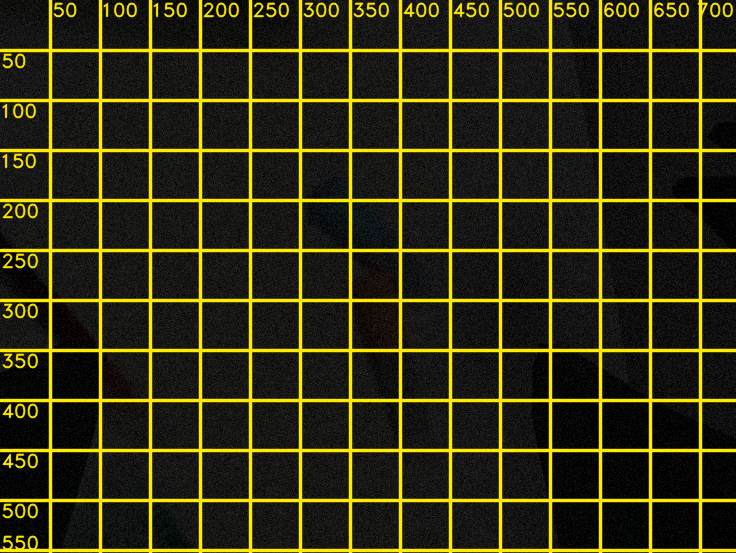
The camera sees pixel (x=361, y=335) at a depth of 0.451 meters.
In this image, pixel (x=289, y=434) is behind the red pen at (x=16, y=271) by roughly 0.113 meters.
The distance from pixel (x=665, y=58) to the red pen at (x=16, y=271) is 0.694 meters.
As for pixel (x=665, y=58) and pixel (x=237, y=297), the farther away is pixel (x=665, y=58).
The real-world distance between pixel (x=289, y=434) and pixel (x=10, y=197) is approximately 0.179 meters.
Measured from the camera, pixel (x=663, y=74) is 0.788 meters away.
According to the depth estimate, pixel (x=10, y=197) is 0.286 meters from the camera.
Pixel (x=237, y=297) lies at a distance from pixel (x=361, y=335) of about 0.099 meters.
